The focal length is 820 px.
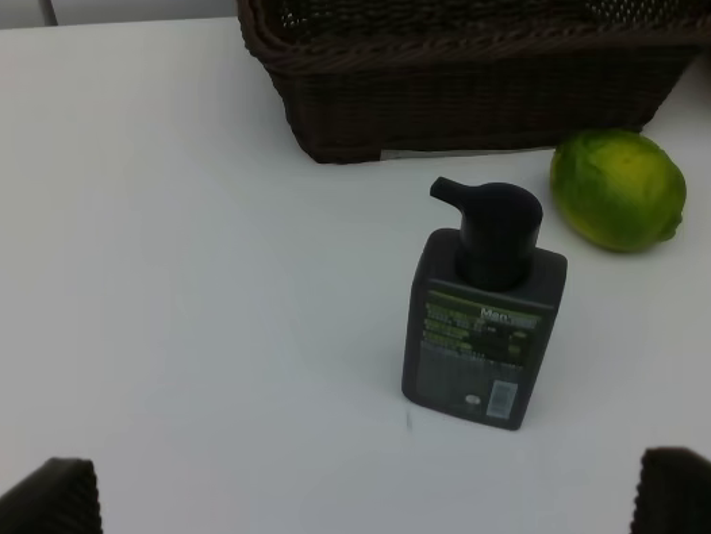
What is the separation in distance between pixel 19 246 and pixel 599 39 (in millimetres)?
354

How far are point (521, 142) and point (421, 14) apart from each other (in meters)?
0.144

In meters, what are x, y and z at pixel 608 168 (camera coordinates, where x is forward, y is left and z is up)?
(0.467, -0.143, 0.055)

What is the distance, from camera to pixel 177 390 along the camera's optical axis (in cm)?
42.4

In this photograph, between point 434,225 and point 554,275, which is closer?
point 554,275

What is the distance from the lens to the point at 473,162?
546mm

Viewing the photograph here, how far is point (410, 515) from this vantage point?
0.383 m

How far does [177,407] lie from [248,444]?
0.043m

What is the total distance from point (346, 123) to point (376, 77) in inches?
1.67

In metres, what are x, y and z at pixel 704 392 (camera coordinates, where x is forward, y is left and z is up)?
(0.430, -0.181, -0.065)

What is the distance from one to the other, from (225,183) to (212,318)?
0.356 feet

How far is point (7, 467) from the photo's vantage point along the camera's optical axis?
1.291ft

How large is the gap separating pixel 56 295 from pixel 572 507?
29.7 centimetres

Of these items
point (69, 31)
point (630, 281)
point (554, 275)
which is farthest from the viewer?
point (69, 31)

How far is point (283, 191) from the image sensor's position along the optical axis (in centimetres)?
52.2

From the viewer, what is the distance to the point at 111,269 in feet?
1.563

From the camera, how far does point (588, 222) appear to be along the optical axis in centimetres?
48.2

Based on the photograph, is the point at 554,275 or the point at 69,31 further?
the point at 69,31

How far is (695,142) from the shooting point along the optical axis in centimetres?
56.0

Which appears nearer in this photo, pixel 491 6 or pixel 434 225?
pixel 434 225

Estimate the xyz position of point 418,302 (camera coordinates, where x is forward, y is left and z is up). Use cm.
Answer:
(36.3, -2.8, -1.6)

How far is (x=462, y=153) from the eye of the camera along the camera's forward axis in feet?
1.802

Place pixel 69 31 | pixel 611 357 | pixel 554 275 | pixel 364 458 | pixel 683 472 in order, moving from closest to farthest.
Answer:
pixel 683 472, pixel 554 275, pixel 364 458, pixel 611 357, pixel 69 31
